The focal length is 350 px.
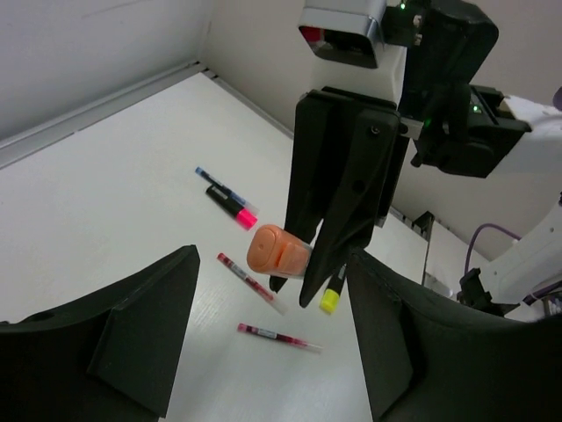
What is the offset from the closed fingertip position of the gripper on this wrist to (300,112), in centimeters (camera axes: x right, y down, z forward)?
(1.7, -8.0, 6.4)

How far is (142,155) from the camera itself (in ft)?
1.993

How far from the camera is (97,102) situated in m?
0.658

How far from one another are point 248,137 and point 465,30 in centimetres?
58.7

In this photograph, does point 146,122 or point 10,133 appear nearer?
point 10,133

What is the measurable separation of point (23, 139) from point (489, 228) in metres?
1.008

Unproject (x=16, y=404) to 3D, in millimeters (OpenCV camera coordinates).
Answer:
(-43, 31, 55)

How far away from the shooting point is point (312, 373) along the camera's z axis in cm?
51.3

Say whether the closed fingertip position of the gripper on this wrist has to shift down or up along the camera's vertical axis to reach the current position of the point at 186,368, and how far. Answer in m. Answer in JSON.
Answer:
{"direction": "down", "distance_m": 0.184}

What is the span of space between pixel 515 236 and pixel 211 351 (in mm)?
770

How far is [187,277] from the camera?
0.452 feet

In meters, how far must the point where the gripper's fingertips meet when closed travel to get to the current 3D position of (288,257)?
0.056

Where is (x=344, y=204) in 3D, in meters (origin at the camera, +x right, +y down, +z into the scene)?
(0.037, -0.004, 0.213)

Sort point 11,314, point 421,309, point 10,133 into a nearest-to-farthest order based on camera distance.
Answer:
point 421,309
point 11,314
point 10,133

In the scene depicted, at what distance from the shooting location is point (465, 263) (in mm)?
795

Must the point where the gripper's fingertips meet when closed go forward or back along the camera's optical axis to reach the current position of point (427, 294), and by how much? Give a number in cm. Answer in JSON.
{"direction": "back", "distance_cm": 5.8}

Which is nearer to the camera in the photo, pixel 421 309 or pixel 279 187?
pixel 421 309

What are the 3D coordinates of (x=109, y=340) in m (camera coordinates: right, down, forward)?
(-0.039, 0.029, 0.077)

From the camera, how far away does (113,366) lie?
0.079 m

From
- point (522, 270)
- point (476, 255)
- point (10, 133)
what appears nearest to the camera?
point (522, 270)

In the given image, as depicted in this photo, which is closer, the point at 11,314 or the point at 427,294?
the point at 427,294

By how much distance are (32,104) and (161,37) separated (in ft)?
0.993

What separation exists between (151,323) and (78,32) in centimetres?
61.6

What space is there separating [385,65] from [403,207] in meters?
0.800

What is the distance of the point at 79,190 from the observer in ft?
1.689

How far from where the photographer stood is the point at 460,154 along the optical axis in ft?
0.928

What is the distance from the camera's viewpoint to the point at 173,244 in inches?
21.01
